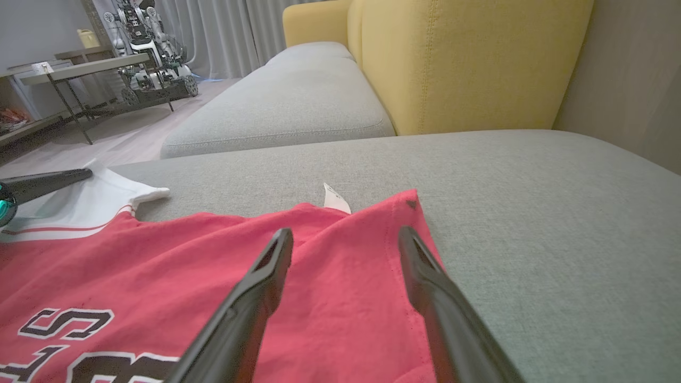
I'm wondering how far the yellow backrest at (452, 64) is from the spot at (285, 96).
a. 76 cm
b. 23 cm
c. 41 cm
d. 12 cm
c
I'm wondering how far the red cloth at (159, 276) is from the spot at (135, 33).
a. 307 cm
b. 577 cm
a
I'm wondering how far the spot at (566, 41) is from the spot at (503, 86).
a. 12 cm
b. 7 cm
a
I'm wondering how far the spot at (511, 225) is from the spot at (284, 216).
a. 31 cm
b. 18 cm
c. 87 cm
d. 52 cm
b
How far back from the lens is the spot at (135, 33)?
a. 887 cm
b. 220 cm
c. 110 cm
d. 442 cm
b
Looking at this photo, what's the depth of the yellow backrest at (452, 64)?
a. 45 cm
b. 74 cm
a
